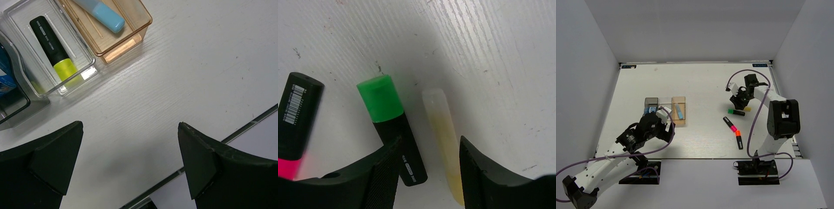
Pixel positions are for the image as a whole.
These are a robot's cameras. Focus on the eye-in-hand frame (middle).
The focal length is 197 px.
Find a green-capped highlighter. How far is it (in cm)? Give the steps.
Location: (392, 129)
Opposite edges: (380, 137), (409, 125)
Apparent size = sqrt((409 - 380)^2 + (137 - 125)^2) = 31 px
Physical size: about 2.6 cm
Depth = focal length * physical size / apparent size = 197 * 2.6 / 31 = 16.5 cm
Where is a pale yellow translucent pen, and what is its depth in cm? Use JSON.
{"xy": [444, 145], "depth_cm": 17.5}
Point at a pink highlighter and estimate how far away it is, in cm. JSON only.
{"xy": [292, 130], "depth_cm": 15.8}
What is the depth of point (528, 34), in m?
0.149
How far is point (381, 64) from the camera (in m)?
0.154
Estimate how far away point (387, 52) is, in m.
0.150
